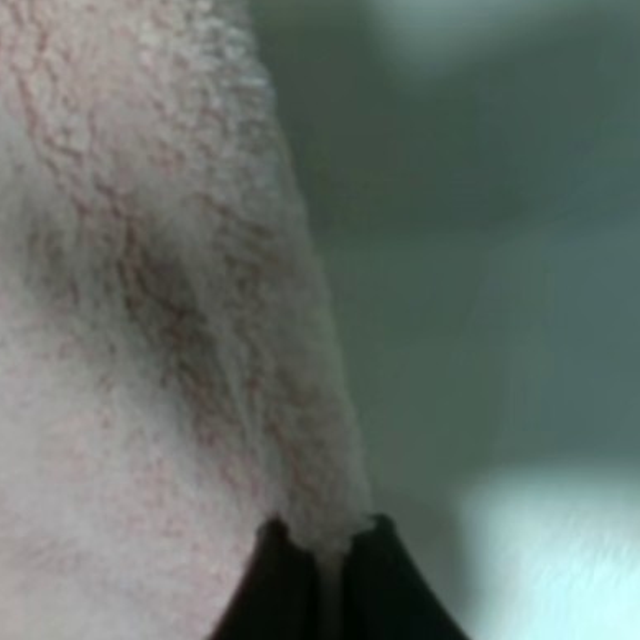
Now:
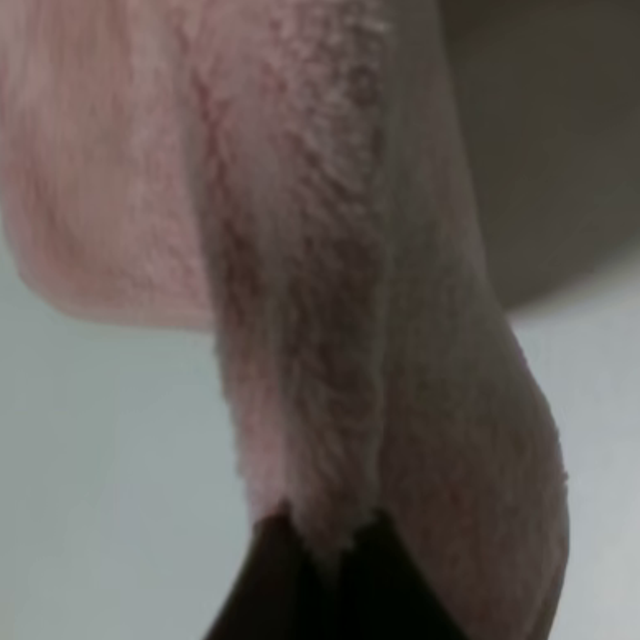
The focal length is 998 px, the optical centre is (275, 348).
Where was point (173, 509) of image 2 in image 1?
out of view
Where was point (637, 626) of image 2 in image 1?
out of view
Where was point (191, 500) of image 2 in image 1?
out of view
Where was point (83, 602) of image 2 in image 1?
out of view
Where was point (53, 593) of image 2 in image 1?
out of view
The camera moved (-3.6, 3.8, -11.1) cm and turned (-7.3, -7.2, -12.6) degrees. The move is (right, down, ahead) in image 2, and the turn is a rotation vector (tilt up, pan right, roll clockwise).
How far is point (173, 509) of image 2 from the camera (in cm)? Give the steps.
In image 1: out of view, so can't triangulate
Depth ≈ 35.4 cm
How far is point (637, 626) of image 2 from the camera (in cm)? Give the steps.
In image 1: out of view, so can't triangulate
Depth ≈ 26.8 cm
